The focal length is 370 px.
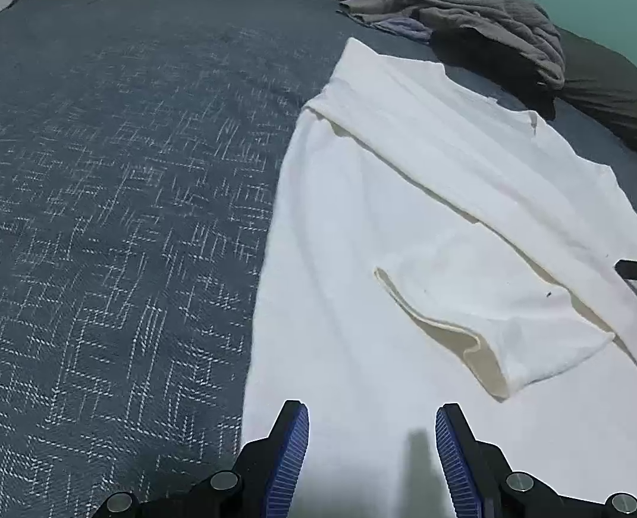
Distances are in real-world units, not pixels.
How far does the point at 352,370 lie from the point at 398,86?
0.297m

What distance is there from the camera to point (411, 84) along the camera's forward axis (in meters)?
0.346

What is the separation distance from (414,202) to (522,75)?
547 mm

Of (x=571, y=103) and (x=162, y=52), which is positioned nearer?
(x=162, y=52)

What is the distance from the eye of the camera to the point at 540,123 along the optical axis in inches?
17.98

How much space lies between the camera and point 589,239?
10.88 inches

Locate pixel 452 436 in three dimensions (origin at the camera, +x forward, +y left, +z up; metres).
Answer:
(0.088, -0.037, -0.049)

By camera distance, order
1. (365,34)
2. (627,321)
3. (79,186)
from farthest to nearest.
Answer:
(365,34)
(627,321)
(79,186)

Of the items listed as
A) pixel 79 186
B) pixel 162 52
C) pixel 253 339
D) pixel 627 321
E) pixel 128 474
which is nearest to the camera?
pixel 128 474

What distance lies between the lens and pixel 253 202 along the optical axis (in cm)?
18.9

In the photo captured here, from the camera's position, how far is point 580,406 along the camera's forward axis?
16.3 cm

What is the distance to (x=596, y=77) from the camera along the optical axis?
0.680m

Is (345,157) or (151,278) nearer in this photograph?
(151,278)

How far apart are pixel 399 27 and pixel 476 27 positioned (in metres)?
0.148

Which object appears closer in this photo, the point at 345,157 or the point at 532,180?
the point at 345,157

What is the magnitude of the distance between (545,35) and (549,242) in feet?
2.325

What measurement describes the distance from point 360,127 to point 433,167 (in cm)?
5.8

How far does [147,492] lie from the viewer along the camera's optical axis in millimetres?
94

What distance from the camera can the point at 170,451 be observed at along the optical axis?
0.106m

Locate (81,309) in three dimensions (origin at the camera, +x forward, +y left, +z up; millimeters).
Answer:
(128, 99, -16)

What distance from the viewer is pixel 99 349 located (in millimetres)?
121

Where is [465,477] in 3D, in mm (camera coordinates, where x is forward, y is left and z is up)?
(71, -34, -52)

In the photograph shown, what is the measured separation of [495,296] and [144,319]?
18.0 centimetres
